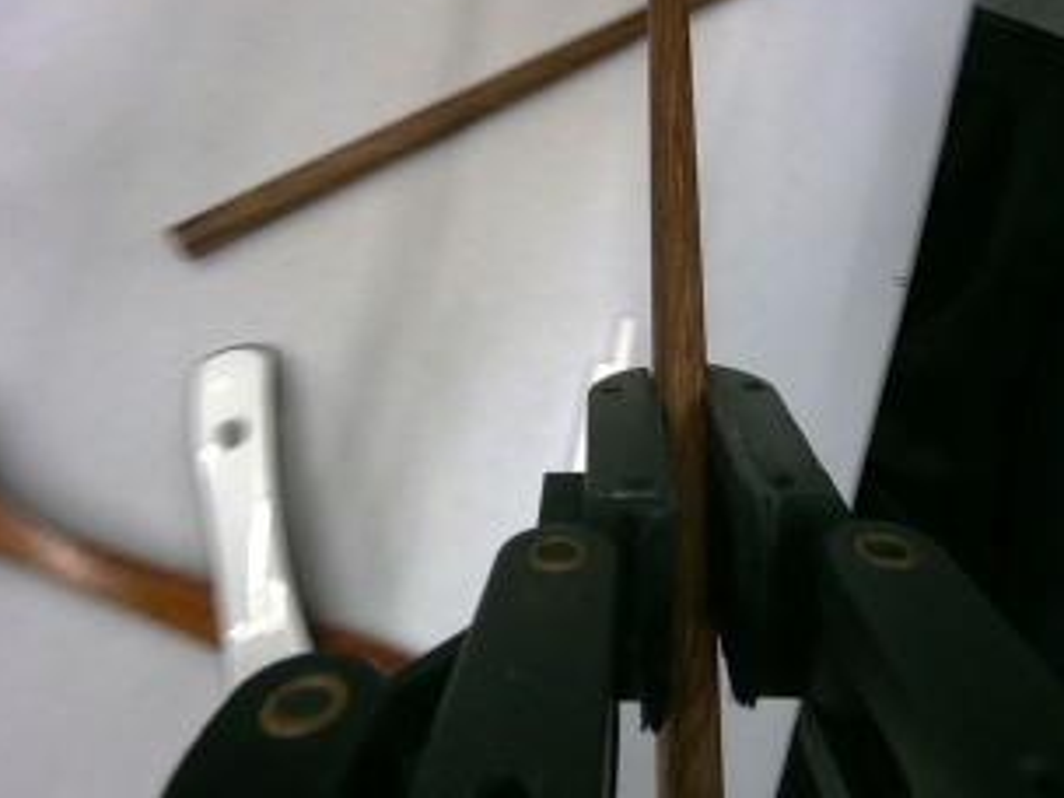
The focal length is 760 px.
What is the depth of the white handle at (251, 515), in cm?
14.6
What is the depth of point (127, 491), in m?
0.156
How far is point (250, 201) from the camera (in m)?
0.166
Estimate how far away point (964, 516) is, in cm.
24.3
